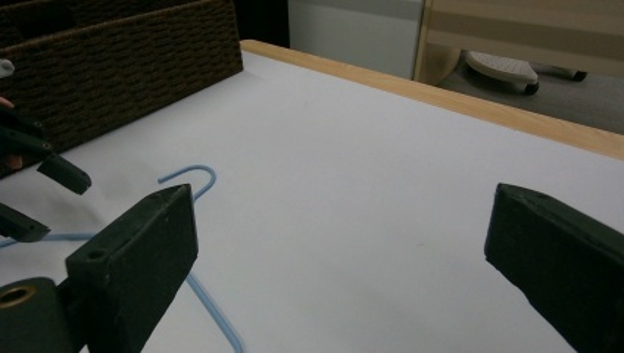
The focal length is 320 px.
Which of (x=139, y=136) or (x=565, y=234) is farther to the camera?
(x=139, y=136)

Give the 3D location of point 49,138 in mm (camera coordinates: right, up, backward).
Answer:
(-309, 44, -373)

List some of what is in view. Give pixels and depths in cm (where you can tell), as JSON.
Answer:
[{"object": "blue hanger", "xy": [196, 166]}, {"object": "white table", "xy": [368, 163], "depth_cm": 34.4}, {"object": "wicker basket", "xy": [125, 66], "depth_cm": 40.7}]

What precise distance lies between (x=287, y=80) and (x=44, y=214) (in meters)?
0.357

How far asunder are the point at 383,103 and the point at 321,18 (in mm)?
1333

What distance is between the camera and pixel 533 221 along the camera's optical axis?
0.254 feet

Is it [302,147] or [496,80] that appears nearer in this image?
[302,147]

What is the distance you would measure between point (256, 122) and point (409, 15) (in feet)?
3.994

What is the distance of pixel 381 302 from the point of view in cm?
22.7

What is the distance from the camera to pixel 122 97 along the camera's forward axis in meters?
0.417

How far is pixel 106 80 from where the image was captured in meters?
0.395

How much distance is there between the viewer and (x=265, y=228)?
285 mm

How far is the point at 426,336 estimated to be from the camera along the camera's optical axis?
0.208 meters

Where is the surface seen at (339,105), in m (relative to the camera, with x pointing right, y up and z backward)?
(0.038, 0.099, -0.444)

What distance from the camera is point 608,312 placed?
0.062 metres

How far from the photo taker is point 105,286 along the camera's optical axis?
57 mm

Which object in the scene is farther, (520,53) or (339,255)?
(520,53)

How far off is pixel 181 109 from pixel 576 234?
47.3cm
